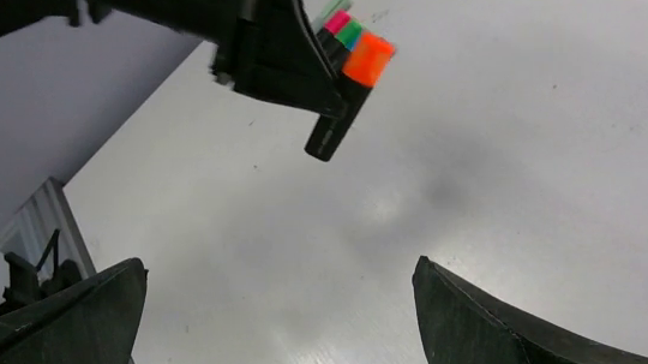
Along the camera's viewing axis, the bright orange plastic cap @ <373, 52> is 34.5 centimetres out.
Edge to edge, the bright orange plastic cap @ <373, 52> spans 2.6 centimetres.
